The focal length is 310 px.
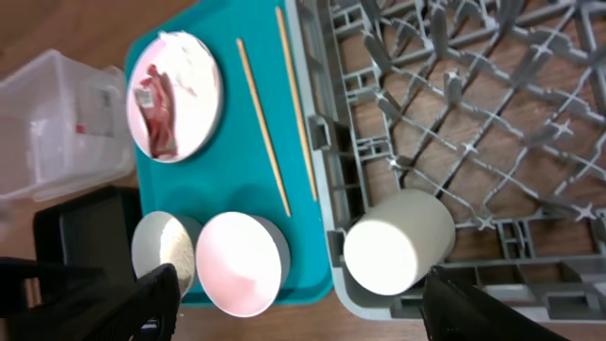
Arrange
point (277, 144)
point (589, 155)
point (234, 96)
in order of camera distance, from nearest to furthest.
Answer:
point (589, 155) → point (277, 144) → point (234, 96)

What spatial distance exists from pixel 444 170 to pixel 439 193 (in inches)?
0.90

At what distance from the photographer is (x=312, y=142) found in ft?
0.837

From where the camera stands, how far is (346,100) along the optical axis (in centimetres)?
32.5

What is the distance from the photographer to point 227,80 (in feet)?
1.377

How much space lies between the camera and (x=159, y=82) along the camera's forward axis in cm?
45.3

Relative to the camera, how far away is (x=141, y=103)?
0.467 metres

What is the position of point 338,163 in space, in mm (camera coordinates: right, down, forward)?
(34, -5, 274)

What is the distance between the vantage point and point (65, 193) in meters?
0.585

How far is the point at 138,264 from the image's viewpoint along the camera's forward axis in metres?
0.430

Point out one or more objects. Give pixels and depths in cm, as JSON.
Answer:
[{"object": "cup", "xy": [398, 241], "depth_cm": 20.7}, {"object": "rack", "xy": [454, 113], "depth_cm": 29.5}]

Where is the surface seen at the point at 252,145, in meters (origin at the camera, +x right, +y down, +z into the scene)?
(-0.062, -0.031, 0.400)

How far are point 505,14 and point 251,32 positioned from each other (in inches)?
11.16

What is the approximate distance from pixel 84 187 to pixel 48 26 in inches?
14.48

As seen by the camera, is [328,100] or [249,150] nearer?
[328,100]

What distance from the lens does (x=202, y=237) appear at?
0.372 m

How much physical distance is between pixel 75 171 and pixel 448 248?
0.472m

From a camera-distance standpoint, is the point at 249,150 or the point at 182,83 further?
the point at 182,83
